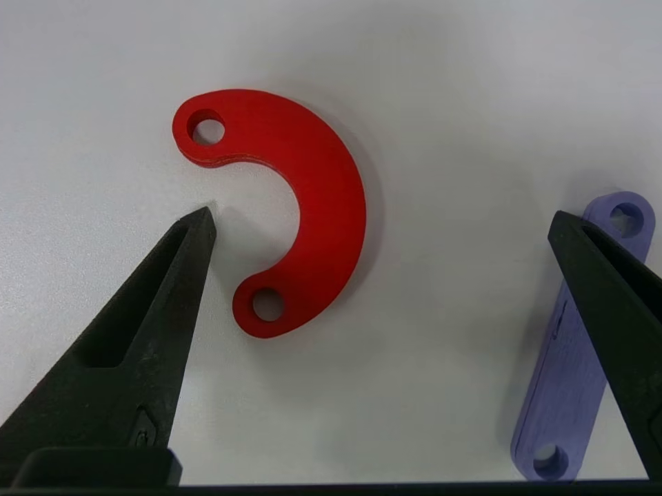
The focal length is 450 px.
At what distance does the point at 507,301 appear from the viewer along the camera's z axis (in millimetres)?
130

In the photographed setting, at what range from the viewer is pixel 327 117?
0.130 metres

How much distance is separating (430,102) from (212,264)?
0.262ft

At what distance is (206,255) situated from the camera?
0.121m

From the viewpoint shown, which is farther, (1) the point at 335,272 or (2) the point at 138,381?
(1) the point at 335,272

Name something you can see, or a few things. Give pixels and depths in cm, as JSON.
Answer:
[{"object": "flat purple strip", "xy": [571, 372], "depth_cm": 12.4}, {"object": "smooth white tabletop", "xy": [439, 83], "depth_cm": 13.1}]

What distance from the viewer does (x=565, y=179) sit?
13.1 cm

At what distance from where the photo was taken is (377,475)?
0.425 feet

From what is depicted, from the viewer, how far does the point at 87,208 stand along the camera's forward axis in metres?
0.130

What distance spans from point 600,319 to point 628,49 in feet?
0.300

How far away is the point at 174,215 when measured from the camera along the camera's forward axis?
0.426 ft

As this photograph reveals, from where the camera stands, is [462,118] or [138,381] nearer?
[138,381]

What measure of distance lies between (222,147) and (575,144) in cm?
10.4

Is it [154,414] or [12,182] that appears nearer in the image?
[154,414]

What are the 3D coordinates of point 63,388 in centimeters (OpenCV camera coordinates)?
(-4.2, 2.2, 7.2)

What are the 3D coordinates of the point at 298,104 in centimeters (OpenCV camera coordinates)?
(-0.9, -3.9, 12.2)

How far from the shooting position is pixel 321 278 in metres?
0.123

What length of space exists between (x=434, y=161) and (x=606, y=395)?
8.8 cm
